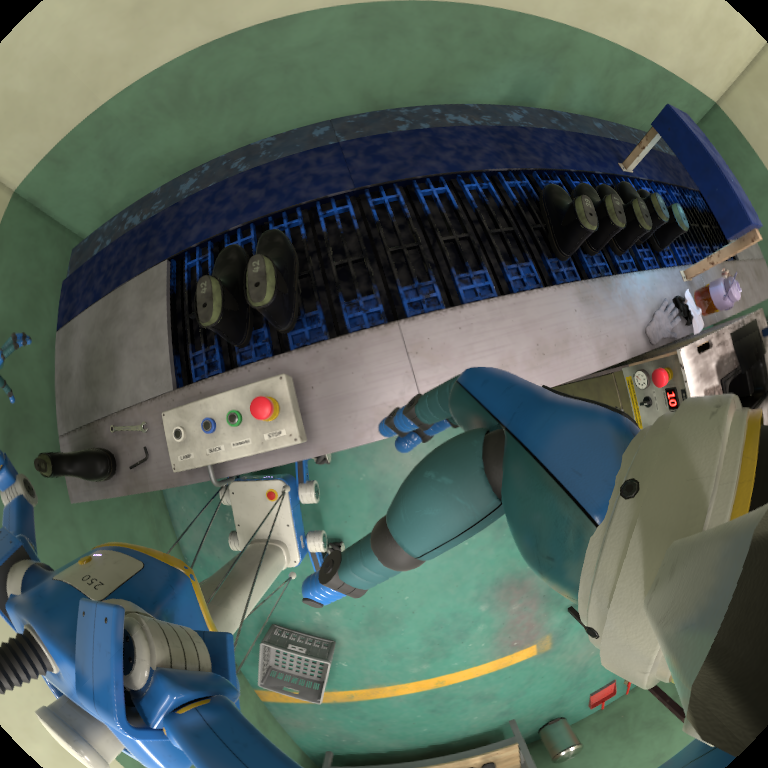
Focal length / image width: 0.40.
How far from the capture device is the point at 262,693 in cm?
116.8

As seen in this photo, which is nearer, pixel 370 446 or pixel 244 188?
pixel 244 188

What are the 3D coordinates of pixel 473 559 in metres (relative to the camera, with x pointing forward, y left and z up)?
(1.291, -0.433, -0.850)

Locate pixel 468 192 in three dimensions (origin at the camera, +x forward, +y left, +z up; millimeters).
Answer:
(780, -252, 572)

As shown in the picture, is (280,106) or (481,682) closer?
(280,106)

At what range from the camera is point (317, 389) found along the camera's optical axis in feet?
2.213

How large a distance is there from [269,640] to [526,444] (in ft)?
5.715

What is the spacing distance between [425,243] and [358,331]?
1.073 ft

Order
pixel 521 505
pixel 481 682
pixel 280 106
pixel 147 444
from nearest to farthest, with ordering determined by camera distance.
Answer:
1. pixel 521 505
2. pixel 147 444
3. pixel 280 106
4. pixel 481 682

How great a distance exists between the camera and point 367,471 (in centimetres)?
135.3

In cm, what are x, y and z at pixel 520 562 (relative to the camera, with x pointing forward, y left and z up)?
(128.2, -69.1, -90.3)

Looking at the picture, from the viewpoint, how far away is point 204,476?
2.140ft

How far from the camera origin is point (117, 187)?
828 millimetres

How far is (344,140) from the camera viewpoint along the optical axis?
2.599 ft

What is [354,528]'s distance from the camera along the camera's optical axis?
132.1 centimetres

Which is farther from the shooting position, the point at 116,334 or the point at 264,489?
the point at 264,489

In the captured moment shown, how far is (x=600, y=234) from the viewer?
0.660 m

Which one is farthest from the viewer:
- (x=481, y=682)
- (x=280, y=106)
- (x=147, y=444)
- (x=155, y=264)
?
(x=481, y=682)

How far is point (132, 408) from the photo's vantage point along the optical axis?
0.675 m

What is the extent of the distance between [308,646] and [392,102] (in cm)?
259.7

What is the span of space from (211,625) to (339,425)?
1.621 ft

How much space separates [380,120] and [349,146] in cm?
20.5

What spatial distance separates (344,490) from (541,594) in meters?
1.224
